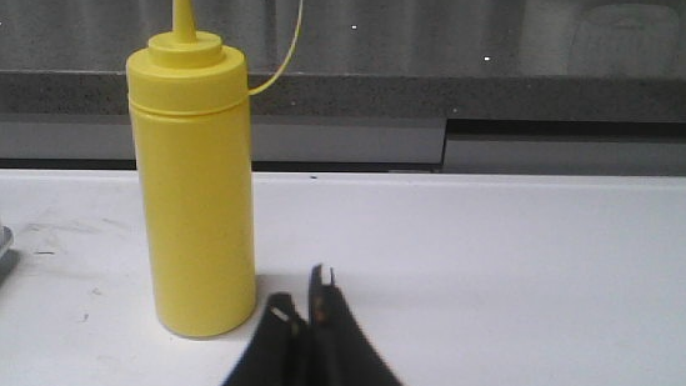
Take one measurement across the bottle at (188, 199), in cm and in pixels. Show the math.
Actual span ≈ 17.4 cm
Opposite edges: (168, 328), (214, 34)
Span in pixels = √((214 − 168)² + (328 − 34)²) = 298 px
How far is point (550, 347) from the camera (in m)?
0.359
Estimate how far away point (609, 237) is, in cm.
46.4
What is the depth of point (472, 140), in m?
0.550
